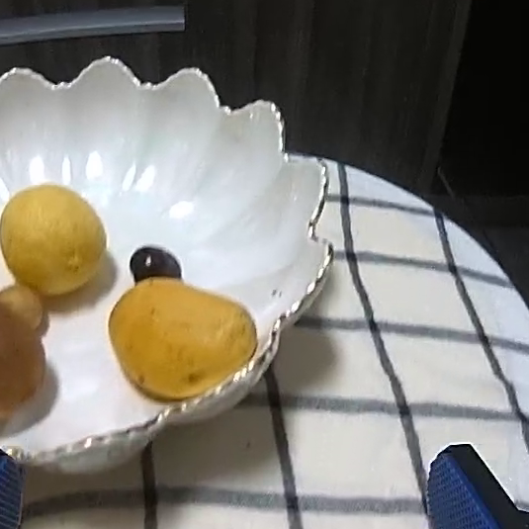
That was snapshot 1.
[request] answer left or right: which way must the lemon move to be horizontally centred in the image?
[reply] right
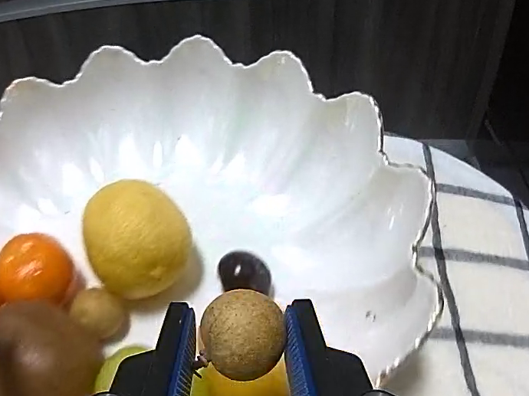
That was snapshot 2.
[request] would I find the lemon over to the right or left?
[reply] left
